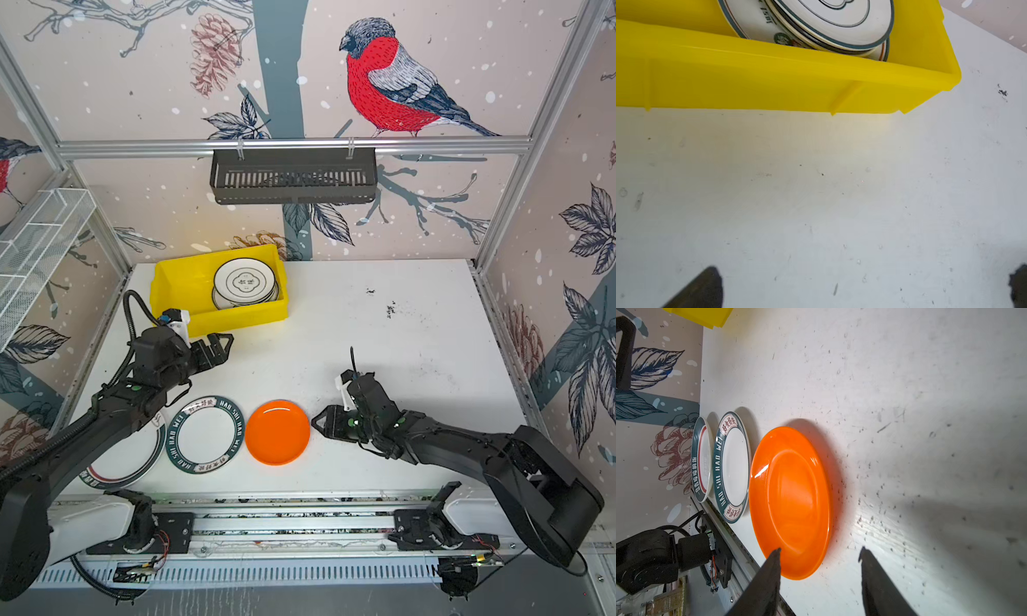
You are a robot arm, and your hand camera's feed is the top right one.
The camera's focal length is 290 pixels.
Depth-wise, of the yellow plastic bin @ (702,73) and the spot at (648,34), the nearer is the spot at (648,34).
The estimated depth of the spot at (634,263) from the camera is 21.6 centimeters.
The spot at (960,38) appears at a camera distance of 47.9 centimeters.
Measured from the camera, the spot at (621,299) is 20.9 centimeters away.
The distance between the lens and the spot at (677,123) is 24.9 centimeters.
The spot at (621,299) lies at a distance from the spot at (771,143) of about 13.3 centimeters.
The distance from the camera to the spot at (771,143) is 27.5 centimeters.
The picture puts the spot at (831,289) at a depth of 26.0 centimeters.
